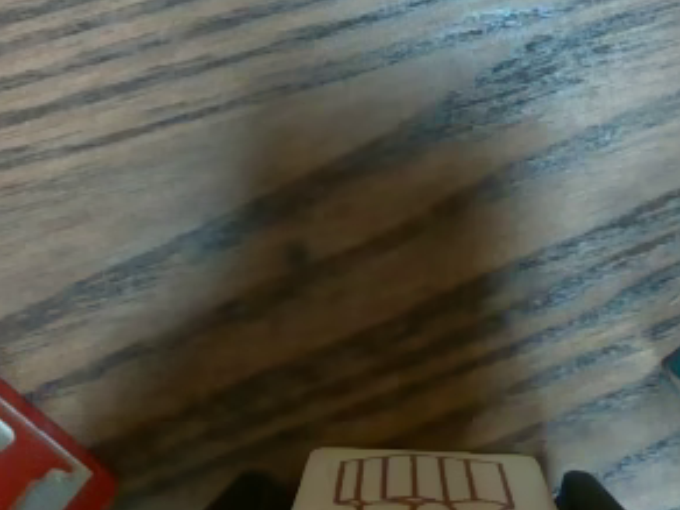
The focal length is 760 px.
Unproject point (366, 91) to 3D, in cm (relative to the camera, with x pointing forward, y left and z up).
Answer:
(9.7, -0.4, 2.1)

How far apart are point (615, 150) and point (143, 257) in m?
0.06

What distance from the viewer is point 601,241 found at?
0.319ft

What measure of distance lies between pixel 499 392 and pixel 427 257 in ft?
0.07

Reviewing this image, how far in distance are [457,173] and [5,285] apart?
62 millimetres

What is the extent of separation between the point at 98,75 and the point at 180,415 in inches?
1.81

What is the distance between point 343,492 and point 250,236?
35 mm

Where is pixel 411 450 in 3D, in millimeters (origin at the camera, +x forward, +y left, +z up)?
(102, -10, -26)

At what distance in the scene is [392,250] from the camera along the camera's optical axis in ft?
0.33

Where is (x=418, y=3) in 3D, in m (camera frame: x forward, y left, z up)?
(0.095, -0.010, 0.032)

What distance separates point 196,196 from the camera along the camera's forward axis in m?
0.10

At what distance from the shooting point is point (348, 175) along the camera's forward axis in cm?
9.9

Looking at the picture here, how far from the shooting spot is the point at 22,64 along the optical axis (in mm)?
100

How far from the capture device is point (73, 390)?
0.345 feet

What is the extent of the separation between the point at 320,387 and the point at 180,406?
0.063 feet

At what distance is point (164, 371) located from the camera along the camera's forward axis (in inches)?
4.09

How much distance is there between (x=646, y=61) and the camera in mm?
94

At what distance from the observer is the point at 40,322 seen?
4.11 inches
